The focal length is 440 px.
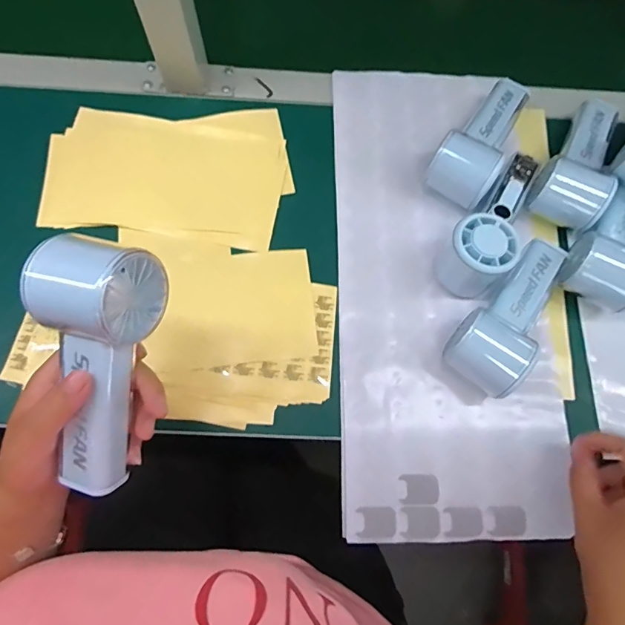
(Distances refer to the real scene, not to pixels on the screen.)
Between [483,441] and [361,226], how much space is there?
0.749 ft

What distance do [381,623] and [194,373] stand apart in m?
0.29

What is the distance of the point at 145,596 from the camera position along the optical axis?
0.874ft

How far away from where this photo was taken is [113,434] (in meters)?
0.27

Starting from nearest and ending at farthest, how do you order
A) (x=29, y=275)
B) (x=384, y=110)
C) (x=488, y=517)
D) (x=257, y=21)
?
(x=29, y=275), (x=488, y=517), (x=384, y=110), (x=257, y=21)

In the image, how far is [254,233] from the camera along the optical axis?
426mm

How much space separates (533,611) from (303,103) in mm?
956

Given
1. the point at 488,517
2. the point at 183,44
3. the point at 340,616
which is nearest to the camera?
the point at 340,616

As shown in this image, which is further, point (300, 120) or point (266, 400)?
point (300, 120)

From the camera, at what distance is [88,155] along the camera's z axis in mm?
443

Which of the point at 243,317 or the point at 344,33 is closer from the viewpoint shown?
the point at 243,317

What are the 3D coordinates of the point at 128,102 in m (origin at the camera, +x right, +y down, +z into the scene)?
(-0.197, -0.225, 0.468)

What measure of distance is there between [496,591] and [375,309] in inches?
33.01

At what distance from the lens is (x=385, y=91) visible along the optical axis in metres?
0.48

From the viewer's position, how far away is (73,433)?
0.26 meters

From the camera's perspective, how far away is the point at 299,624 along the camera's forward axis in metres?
0.24

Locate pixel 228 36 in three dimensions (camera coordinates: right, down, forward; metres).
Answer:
(-0.117, -0.383, 0.606)

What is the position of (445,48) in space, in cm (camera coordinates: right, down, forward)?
(19.6, -38.8, 64.0)

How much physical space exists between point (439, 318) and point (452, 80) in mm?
285

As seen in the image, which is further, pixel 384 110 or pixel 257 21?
pixel 257 21

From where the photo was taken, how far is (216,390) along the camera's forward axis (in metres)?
0.38

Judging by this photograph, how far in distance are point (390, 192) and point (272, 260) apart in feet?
0.47

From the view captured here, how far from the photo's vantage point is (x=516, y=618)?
0.84 meters
